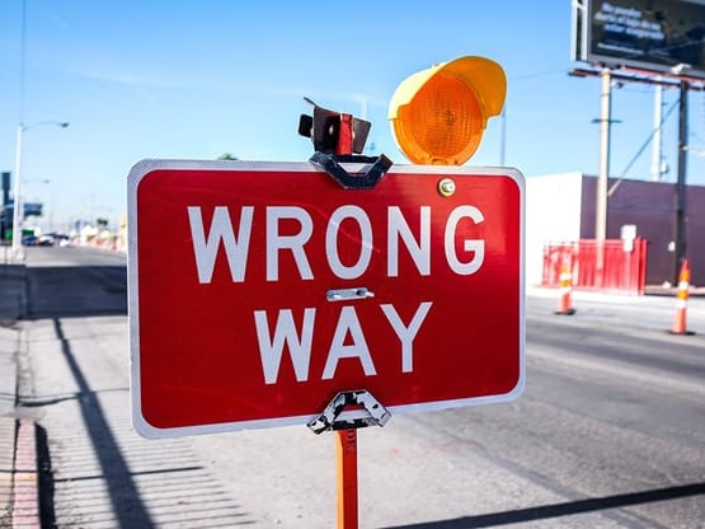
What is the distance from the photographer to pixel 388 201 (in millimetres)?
2058

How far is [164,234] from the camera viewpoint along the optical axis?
187 cm

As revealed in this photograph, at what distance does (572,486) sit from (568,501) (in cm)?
32

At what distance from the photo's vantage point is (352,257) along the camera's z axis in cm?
204

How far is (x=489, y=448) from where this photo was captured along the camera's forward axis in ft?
19.6

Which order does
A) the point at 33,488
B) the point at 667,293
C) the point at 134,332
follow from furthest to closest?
the point at 667,293, the point at 33,488, the point at 134,332

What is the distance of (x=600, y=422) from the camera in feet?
22.1

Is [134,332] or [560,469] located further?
[560,469]

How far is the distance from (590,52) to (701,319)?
1528cm

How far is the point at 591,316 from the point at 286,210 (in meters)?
16.2

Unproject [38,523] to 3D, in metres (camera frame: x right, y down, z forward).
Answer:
(-1.80, 1.48, 4.31)

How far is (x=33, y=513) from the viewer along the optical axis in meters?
4.46

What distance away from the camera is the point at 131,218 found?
186 cm

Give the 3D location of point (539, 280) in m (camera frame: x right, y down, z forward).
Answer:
(8.16, 0.69, 32.58)

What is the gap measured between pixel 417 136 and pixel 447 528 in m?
2.84

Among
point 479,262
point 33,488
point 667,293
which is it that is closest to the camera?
point 479,262

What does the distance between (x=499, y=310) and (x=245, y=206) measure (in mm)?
838

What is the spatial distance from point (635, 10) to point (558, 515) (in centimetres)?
3001

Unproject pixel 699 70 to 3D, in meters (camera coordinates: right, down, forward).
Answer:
(14.51, -8.10, 31.15)

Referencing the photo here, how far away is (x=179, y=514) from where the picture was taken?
458 centimetres

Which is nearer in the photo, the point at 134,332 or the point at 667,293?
the point at 134,332

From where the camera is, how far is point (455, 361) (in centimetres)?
219

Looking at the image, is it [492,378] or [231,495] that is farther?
[231,495]
